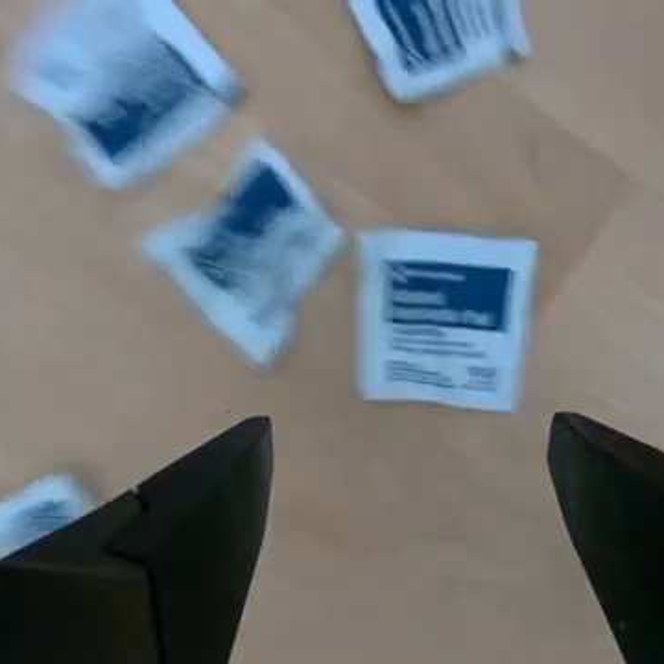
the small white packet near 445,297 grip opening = 4.9 centimeters
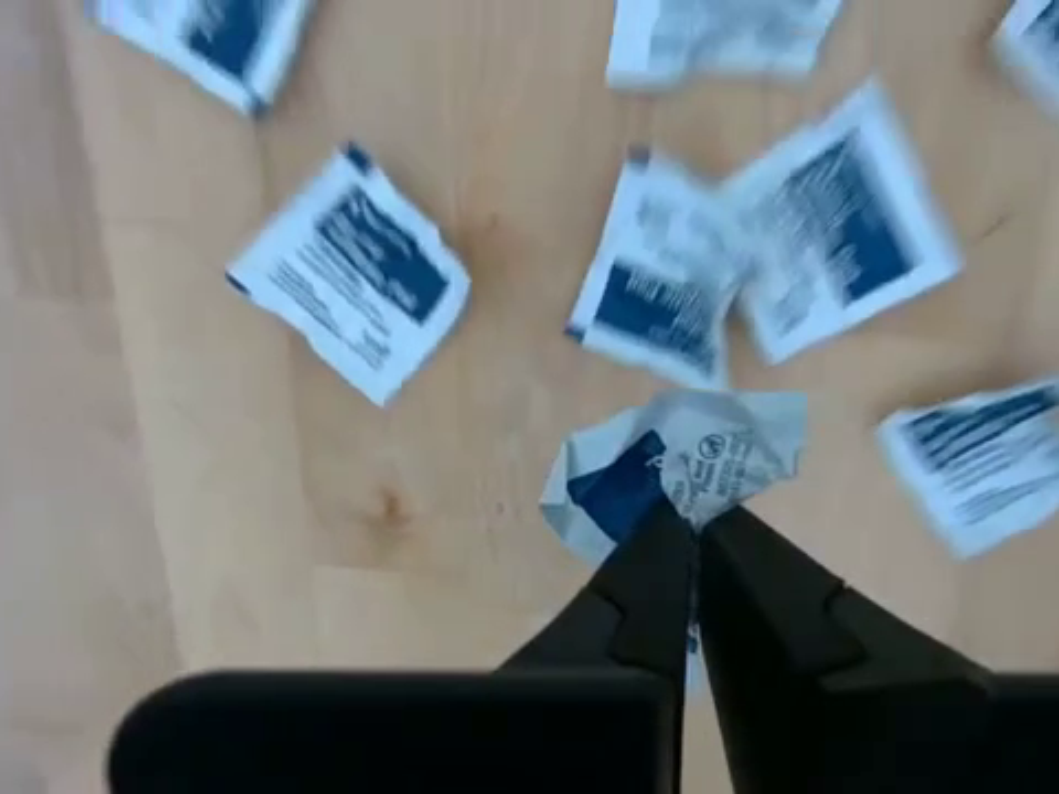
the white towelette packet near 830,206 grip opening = 4.1 centimeters
